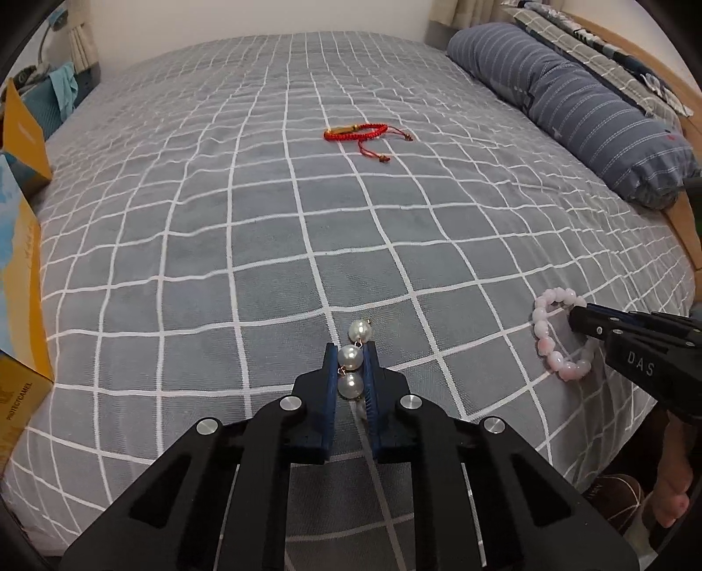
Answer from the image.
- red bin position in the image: not in view
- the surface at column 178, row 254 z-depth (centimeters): 14.8
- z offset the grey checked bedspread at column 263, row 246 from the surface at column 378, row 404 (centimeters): 7.8
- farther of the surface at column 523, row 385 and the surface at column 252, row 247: surface at column 252, row 247
